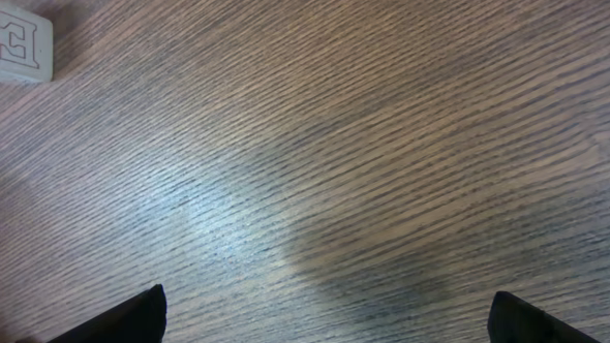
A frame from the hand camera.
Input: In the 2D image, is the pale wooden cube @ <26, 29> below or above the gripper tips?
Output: above
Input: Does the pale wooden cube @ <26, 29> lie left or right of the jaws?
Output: left
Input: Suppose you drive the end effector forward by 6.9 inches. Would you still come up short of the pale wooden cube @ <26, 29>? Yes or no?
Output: no
